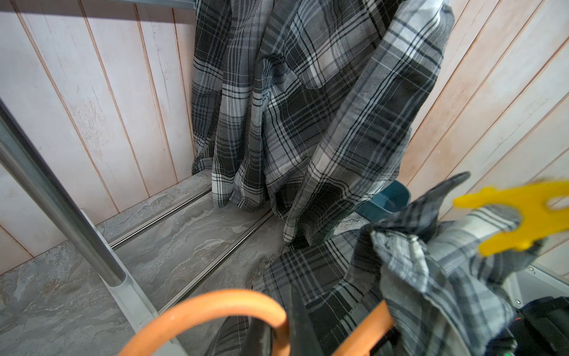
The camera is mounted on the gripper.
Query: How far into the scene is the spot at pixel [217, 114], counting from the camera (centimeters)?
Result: Approximately 46.9cm.
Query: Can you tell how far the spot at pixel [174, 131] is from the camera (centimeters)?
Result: Approximately 46.4cm.
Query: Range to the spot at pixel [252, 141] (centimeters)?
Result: Approximately 31.9cm.
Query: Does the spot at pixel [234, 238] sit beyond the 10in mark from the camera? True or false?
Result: True.
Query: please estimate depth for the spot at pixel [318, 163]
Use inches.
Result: Approximately 11.1in.
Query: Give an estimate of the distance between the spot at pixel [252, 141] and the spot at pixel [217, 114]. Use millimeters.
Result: Approximately 202mm.
